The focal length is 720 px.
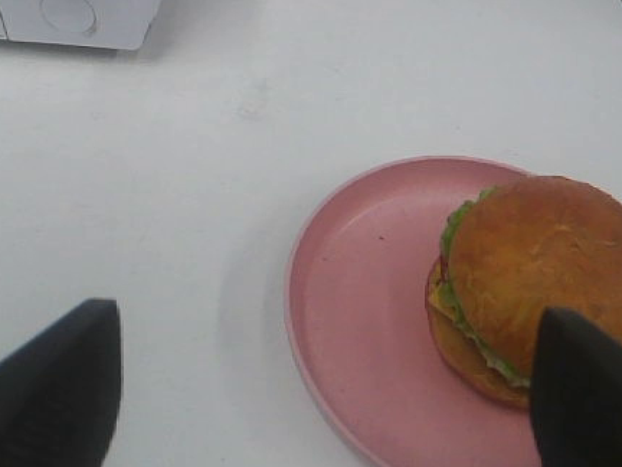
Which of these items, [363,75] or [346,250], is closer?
[346,250]

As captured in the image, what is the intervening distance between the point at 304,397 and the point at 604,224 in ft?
0.55

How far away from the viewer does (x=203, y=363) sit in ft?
1.25

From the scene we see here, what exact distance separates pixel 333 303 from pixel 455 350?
7.4 centimetres

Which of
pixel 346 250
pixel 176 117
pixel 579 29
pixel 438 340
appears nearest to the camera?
pixel 438 340

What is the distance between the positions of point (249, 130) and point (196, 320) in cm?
14.9

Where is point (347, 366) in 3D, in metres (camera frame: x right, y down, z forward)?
(0.019, 0.068, 0.376)

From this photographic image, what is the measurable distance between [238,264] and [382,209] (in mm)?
92

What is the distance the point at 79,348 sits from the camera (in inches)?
3.87

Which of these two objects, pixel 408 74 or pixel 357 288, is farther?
pixel 408 74

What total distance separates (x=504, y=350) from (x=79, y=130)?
0.31m

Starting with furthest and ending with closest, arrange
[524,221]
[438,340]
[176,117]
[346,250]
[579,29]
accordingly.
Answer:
1. [579,29]
2. [176,117]
3. [346,250]
4. [438,340]
5. [524,221]

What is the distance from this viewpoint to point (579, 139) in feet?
1.63

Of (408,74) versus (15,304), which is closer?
(15,304)

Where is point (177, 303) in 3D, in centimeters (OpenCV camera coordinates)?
(-7.3, 3.8, 40.3)

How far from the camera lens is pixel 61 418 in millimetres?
94

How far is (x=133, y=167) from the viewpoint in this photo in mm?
462

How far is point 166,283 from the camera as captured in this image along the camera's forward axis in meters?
0.41

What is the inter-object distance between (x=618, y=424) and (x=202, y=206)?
1.202 feet

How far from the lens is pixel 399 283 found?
0.41 meters

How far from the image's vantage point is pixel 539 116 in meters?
0.51

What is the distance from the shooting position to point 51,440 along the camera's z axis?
0.09 metres

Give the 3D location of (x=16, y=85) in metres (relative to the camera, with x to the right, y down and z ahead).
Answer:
(-0.205, -0.103, 0.504)
